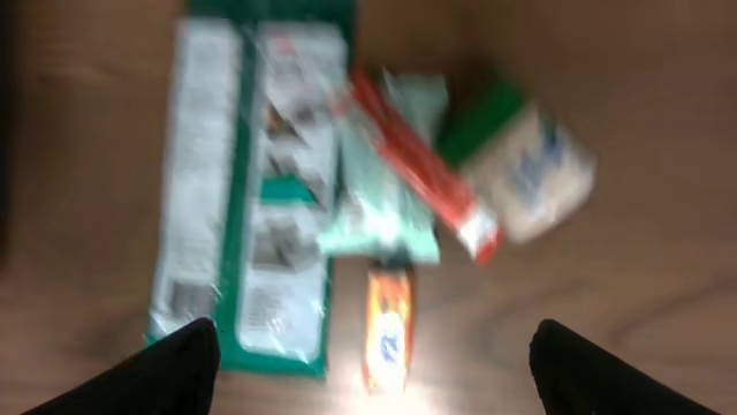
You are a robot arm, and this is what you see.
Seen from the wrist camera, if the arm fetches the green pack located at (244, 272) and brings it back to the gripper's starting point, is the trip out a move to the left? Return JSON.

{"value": "yes"}

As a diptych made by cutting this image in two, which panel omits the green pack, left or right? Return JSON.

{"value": "right"}

